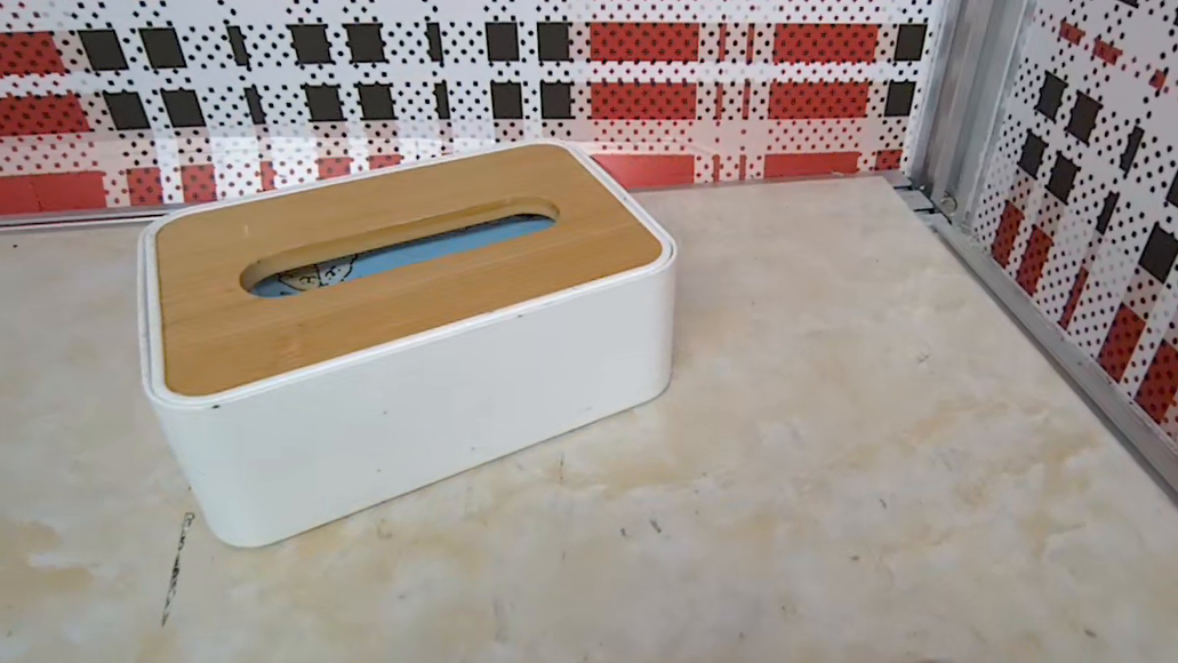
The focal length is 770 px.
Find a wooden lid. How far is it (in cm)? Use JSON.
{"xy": [402, 320], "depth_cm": 26.4}
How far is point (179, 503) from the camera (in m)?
0.281
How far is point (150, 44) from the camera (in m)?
0.435
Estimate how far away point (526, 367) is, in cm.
28.3
